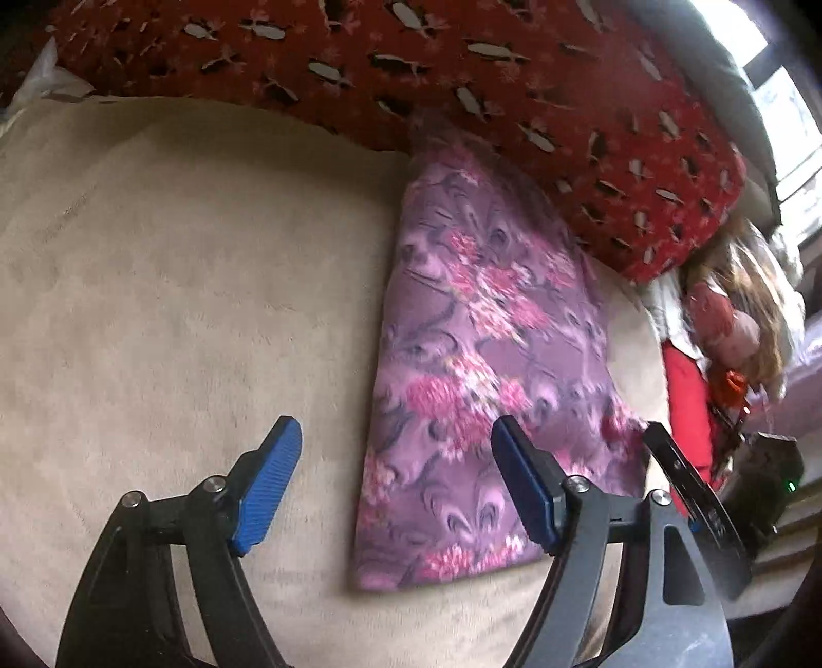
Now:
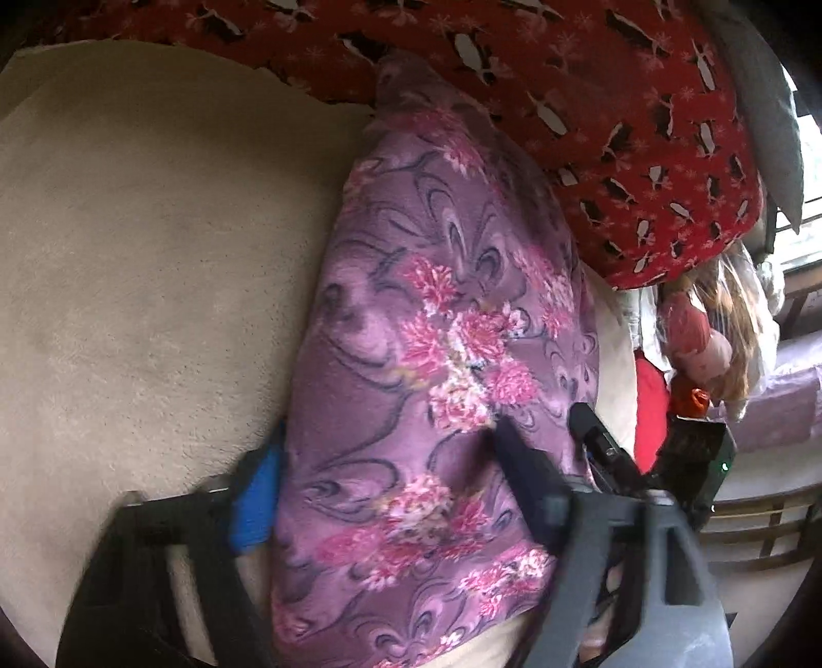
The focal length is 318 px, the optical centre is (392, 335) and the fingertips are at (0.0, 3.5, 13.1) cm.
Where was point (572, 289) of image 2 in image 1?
[572, 263]
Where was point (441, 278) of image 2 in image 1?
[468, 243]
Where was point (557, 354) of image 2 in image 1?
[562, 299]
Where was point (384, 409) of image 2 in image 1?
[444, 303]
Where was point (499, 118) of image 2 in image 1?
[500, 149]
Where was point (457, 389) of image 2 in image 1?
[487, 309]
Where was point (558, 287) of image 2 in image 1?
[559, 260]
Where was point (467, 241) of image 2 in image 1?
[481, 224]
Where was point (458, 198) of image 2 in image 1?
[473, 199]
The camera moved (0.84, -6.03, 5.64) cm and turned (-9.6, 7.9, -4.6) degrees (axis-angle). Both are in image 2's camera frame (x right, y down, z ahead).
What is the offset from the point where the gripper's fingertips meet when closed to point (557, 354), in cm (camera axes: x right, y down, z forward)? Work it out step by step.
In image 1: (562, 299)
Lens distortion: noticeable, but triangulation still works here
Without the rotation = (562, 299) rotated by (9.6, -7.9, 4.6) degrees = (517, 259)
Shift in y = 259 - 354 = -95 px
Pixels from centre = 259 - 335 = -76 px
Depth = (focal length * move down - pixels from centre * move ahead) / shift = (318 * (-6.03) - (-76) * 5.64) / (-95) = (-1917.54 - (-428.64)) / (-95) = -1488.9 / (-95) = 15.7 cm
Right of the camera: about 9.0 cm
Down from the camera: about 1.0 cm
Offset = (right, down, depth) - fingertips = (9.0, 1.0, 15.7) - (0.0, 3.5, 13.1) = (9.0, -2.5, 2.6) cm
Between the fingers? no
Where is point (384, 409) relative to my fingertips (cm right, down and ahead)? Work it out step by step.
In image 1: (444, 303)
Lens distortion: small
Without the rotation = (444, 303) rotated by (9.6, -7.9, 4.6) degrees = (405, 251)
Shift in y = 251 - 409 = -158 px
Pixels from centre = 251 - 335 = -84 px
Depth = (focal length * move down - pixels from centre * move ahead) / shift = (318 * (-6.03) - (-84) * 5.64) / (-158) = (-1917.54 - (-473.76)) / (-158) = -1443.78 / (-158) = 9.1 cm
Right of the camera = (x - centre x) * depth / focal length = (384 - 392) * 9.1 / 318 = -0.2 cm
Down from the camera = (y - centre y) * depth / focal length = (409 - 335) * 9.1 / 318 = 2.1 cm
Offset = (right, down, depth) - fingertips = (-0.2, 2.1, 9.1) - (0.0, 3.5, 13.1) = (-0.2, -1.4, -4.0) cm
Between the fingers? no
